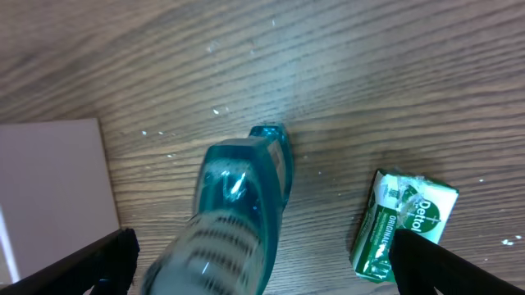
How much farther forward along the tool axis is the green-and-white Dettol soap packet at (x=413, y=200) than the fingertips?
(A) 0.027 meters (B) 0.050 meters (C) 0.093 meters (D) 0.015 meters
(C) 0.093 meters
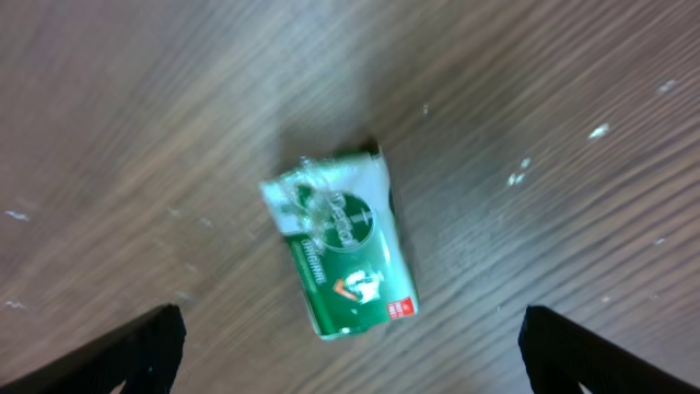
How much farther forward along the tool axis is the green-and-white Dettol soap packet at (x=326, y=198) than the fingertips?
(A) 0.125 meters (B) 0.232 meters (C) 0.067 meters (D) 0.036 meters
(C) 0.067 meters
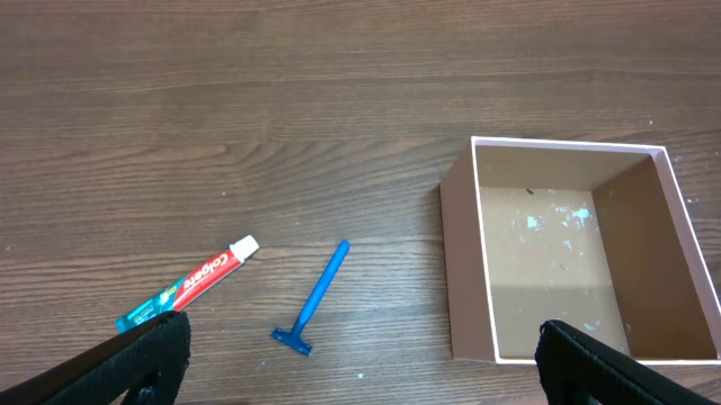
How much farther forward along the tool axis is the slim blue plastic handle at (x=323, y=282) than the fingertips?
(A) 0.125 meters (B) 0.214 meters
(B) 0.214 meters
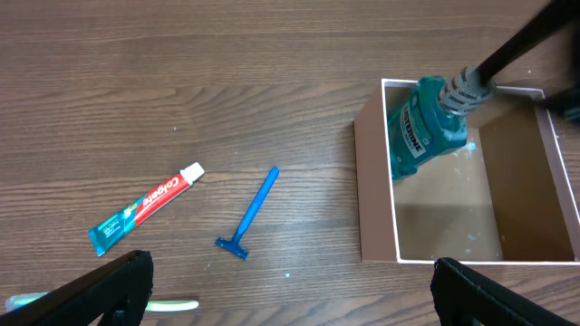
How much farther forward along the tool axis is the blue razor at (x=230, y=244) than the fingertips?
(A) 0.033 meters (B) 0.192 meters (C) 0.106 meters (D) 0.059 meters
(B) 0.192 meters
